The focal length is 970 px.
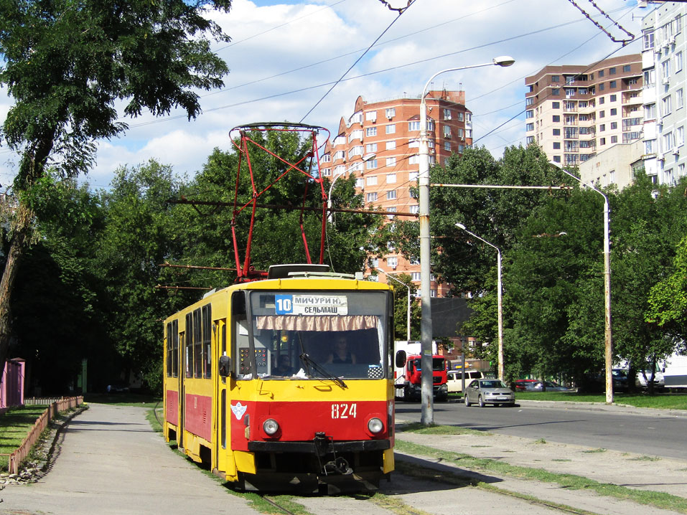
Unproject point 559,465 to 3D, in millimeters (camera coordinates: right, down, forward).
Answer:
(3801, 3673, 17186)

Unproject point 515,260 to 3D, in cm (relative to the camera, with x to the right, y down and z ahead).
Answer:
(1075, 16, 6097)

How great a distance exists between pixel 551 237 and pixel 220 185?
71.8 feet

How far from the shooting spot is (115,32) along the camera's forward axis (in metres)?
26.1

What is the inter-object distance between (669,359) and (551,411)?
29094 mm

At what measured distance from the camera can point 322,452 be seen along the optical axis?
1229 centimetres

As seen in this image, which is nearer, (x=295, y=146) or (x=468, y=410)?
(x=468, y=410)

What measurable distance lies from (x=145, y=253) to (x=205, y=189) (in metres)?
8.79

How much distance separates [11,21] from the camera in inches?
1019

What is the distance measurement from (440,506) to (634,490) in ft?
9.75

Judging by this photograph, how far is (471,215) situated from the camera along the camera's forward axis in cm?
7155

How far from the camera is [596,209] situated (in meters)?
57.4

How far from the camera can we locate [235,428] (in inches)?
496

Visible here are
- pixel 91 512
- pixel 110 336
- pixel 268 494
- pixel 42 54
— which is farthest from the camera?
pixel 110 336

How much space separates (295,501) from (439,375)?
4466 cm

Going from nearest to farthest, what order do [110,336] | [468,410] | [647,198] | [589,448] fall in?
[589,448] → [468,410] → [647,198] → [110,336]

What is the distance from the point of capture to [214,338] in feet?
47.0

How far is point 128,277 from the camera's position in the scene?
68469mm

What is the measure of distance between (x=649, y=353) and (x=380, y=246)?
19448mm

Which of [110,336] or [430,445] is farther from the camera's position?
[110,336]

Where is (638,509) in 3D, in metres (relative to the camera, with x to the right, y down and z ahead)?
(3.37, 2.89, 11.19)

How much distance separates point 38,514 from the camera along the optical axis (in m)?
10.6

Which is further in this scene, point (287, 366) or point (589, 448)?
point (589, 448)
